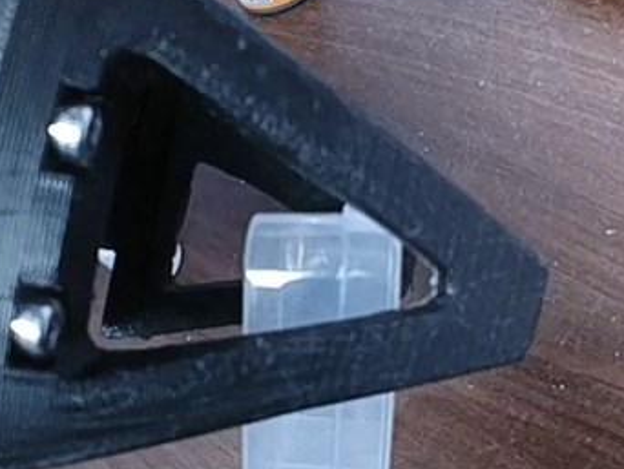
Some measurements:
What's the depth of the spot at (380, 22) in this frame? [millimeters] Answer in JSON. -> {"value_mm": 346}
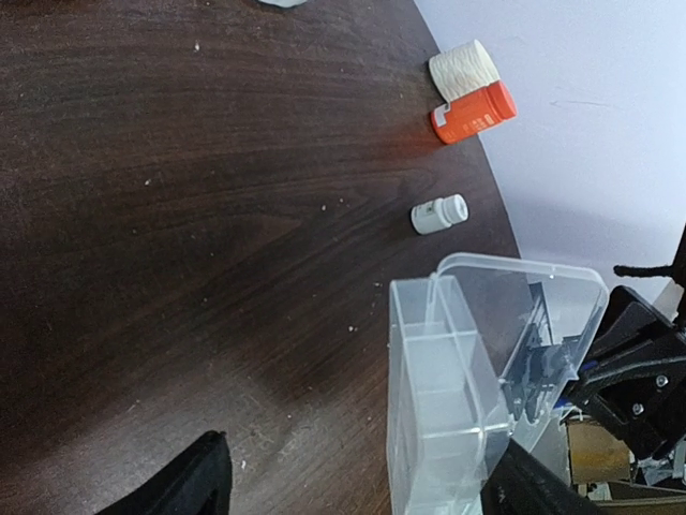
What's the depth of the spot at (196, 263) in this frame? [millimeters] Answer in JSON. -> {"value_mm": 182}
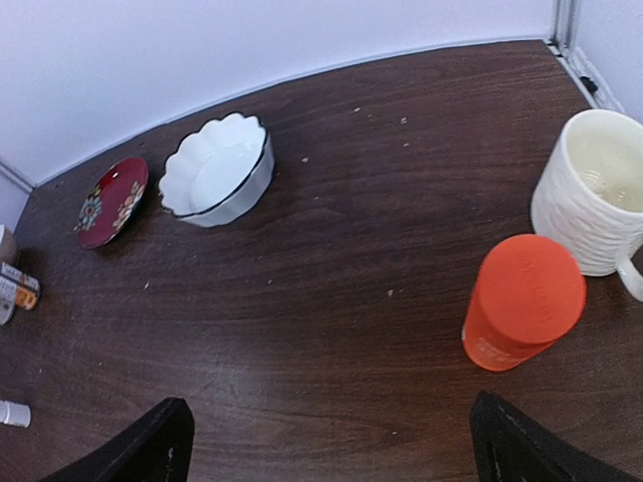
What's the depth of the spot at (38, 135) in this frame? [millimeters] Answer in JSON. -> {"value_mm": 528}
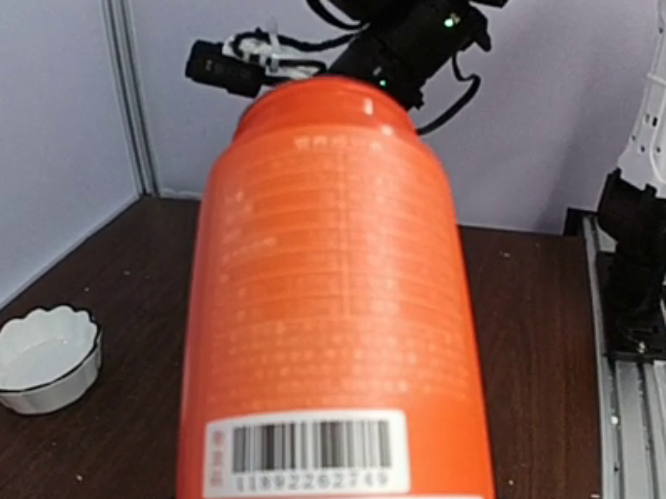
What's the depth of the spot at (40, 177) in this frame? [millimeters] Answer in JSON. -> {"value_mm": 733}
